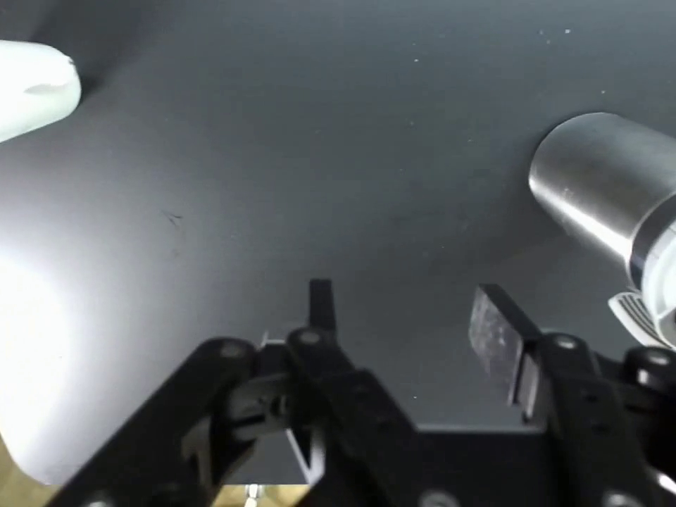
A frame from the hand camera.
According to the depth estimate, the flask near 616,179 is 324 mm from the camera.
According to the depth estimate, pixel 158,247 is 548 mm from the camera.
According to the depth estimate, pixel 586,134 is 404 mm from the camera.
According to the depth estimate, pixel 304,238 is 526 mm from the camera.
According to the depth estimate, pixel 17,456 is 690 mm from the camera.
